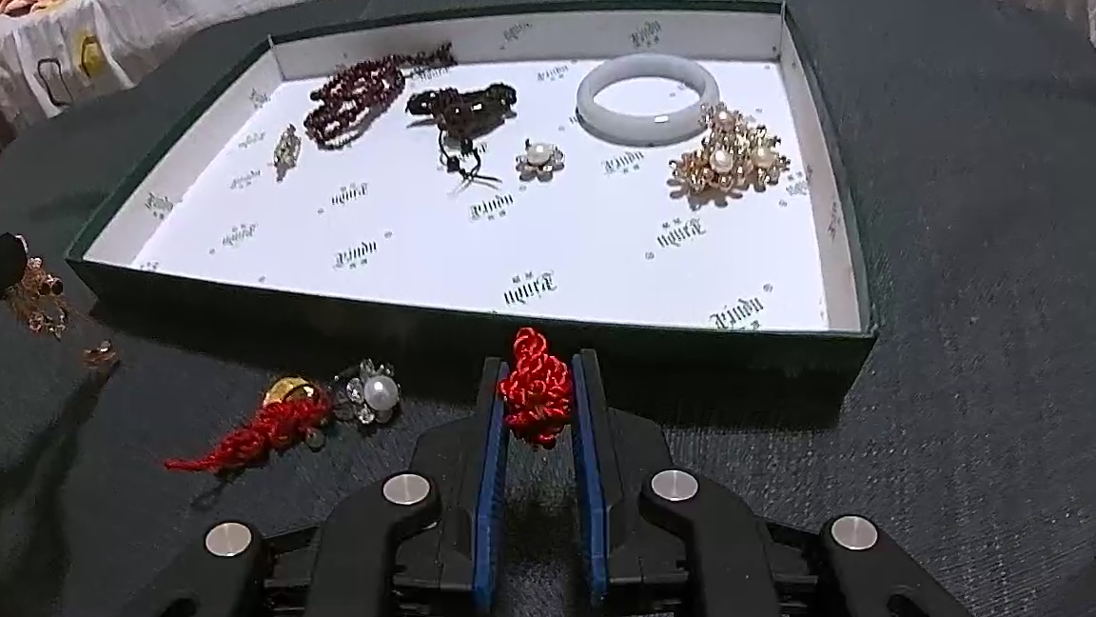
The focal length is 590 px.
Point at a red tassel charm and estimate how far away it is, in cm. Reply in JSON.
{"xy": [535, 393], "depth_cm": 10.8}
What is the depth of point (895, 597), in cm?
4.9
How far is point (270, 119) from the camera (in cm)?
33.3
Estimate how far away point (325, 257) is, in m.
0.231
